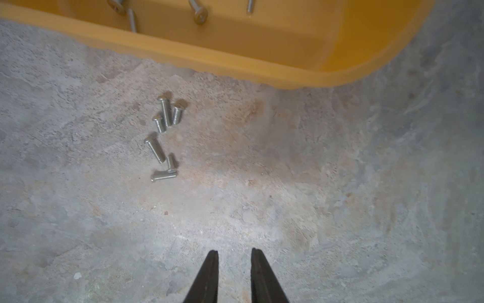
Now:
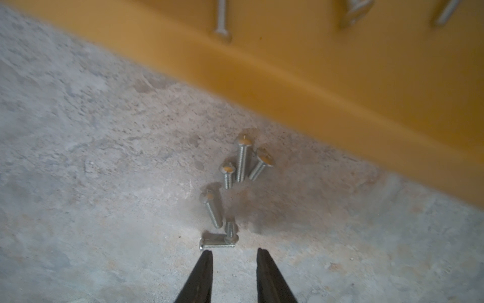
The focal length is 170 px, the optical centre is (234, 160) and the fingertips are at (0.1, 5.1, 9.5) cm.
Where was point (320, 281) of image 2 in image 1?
[246, 197]
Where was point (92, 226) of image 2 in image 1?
[80, 181]
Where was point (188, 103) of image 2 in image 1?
[128, 84]
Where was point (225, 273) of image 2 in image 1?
[176, 202]
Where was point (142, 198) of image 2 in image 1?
[110, 153]
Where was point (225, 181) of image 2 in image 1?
[158, 127]
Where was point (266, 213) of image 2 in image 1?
[193, 148]
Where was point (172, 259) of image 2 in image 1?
[137, 198]
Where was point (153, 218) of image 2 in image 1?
[119, 167]
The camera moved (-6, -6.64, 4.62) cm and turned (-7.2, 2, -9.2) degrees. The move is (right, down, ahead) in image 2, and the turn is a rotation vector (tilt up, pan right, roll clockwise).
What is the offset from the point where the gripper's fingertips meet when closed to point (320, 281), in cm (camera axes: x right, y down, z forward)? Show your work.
Same point in image 1: (246, 197)
Lens distortion: small
Without the rotation = (246, 197) rotated by (7.2, -2, 9.2) degrees = (236, 176)
Shift in y = 176 − 281 = -105 px
Pixels from centre = 176 − 160 = 16 px
Depth = (focal length × move down − pixels from centre × move ahead) ÷ shift = (170 × (-6.64) − 16 × 4.62) ÷ (-105) = (-1128.8 − 73.92) ÷ (-105) = -1202.72 ÷ (-105) = 11.5 cm
Right of the camera ≈ 5.9 cm
Down from the camera ≈ 7.7 cm
From the fingertips = (right, down, depth) − fingertips = (5.9, 7.7, 11.5) − (0.1, 5.1, 9.5) = (5.8, 2.6, 2.0) cm
Would closing now pinch that exact spot? no
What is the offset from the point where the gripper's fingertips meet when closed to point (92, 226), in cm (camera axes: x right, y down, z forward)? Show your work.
Same point in image 1: (80, 181)
Lens distortion: small
Without the rotation = (80, 181) rotated by (7.2, -2, 9.2) degrees = (69, 134)
Shift in y = 134 − 226 = -92 px
Pixels from centre = 134 − 160 = -26 px
Depth = (focal length × move down − pixels from centre × move ahead) ÷ shift = (170 × (-6.64) − (-26) × 4.62) ÷ (-92) = (-1128.8 − (-120.12)) ÷ (-92) = -1008.68 ÷ (-92) = 11.0 cm
Right of the camera ≈ -9.2 cm
Down from the camera ≈ 4.0 cm
From the fingertips = (right, down, depth) − fingertips = (-9.2, 4.0, 11.0) − (0.1, 5.1, 9.5) = (-9.3, -1.1, 1.5) cm
Would closing now pinch that exact spot? no
